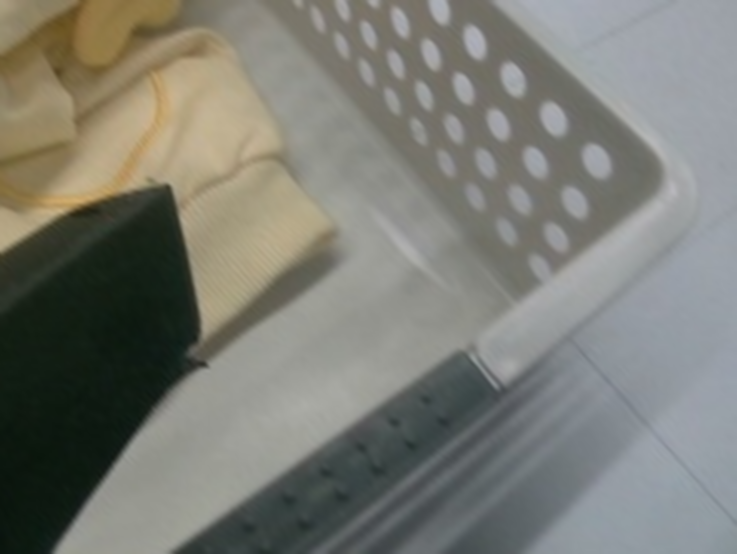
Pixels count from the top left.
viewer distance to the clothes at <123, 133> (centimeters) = 22
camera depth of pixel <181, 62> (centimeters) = 24
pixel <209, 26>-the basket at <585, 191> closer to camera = basket at <585, 191>
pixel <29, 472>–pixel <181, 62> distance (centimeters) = 20
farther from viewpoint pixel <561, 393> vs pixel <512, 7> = pixel <561, 393>
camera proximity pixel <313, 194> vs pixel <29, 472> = pixel <29, 472>
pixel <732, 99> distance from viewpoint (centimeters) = 25
